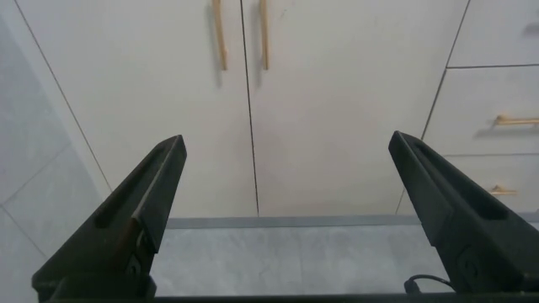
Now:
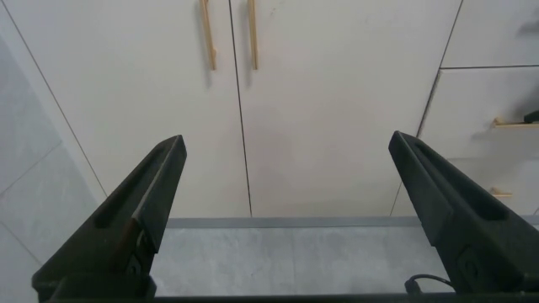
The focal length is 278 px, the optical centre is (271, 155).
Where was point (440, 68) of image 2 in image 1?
[447, 67]
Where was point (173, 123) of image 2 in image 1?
[182, 123]
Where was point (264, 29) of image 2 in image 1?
[274, 30]
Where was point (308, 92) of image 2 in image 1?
[317, 91]
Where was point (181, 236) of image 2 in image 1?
[187, 236]
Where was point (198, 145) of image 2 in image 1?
[207, 145]
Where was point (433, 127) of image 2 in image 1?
[439, 125]
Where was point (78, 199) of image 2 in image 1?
[87, 199]
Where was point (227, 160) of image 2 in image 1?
[235, 160]
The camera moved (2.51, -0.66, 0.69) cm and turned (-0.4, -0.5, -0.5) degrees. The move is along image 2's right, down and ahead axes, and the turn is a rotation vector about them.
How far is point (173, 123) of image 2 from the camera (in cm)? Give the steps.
Same point in image 1: (182, 123)
Lens distortion: small
Without the rotation = (182, 123) rotated by (0.4, 0.5, 0.5) degrees = (185, 120)
Shift in x = 185 - 173 = 12 px
Pixels from centre = 185 - 271 = -86 px
Depth = (focal length × move right - pixels from centre × move ahead) / shift = (278 × 2.51 - (-86) × 0.69) / 12 = (697.78 - (-59.34)) / 12 = 757.12 / 12 = 63.1 cm
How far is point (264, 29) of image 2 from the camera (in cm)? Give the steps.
Same point in image 1: (274, 30)
Lens distortion: small
Without the rotation = (274, 30) rotated by (0.4, 0.5, 0.5) degrees = (278, 28)
Shift in x = 278 - 264 = 14 px
Pixels from centre = 278 - 271 = 7 px
Depth = (focal length × move right - pixels from centre × move ahead) / shift = (278 × 2.51 - 7 × 0.69) / 14 = (697.78 - 4.83) / 14 = 692.95 / 14 = 49.5 cm
